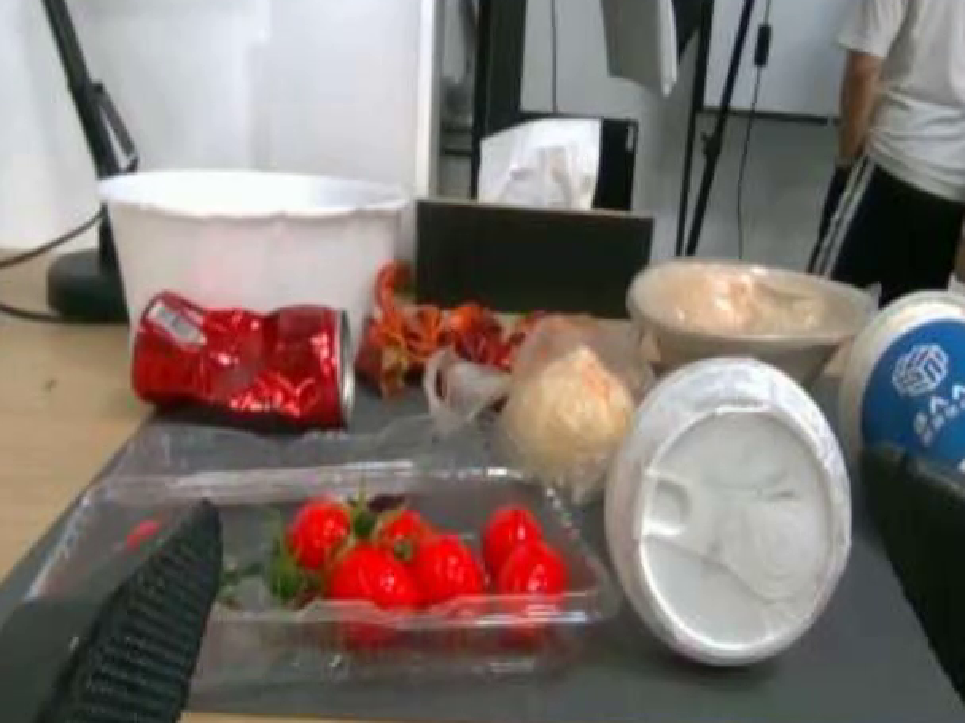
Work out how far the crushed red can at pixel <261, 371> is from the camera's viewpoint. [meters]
Depth: 0.438 m.
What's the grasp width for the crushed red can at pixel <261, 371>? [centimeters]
Close to 6.4 cm.
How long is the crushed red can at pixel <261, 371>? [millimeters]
127 mm end to end.
